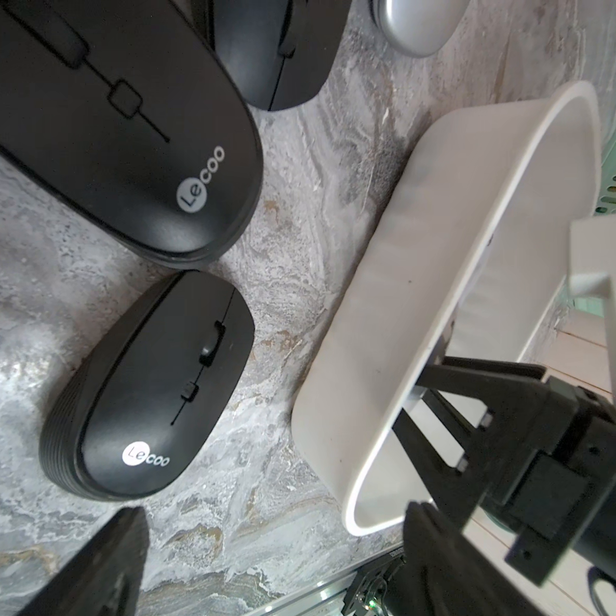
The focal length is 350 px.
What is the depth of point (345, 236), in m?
0.195
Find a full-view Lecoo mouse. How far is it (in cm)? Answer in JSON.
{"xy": [144, 399], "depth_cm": 12.4}
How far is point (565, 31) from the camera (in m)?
0.253
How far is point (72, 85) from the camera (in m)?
0.082
